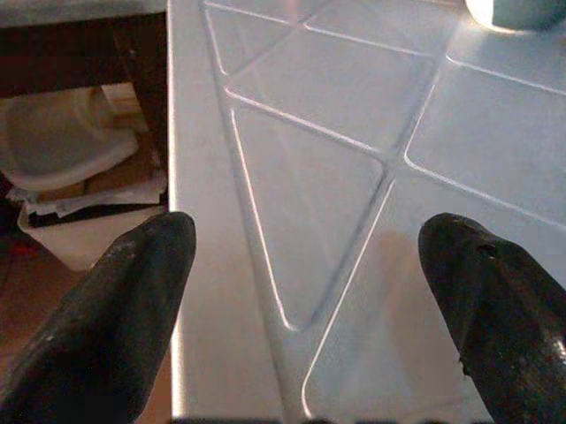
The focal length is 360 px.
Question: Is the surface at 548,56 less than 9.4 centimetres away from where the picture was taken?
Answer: Nope.

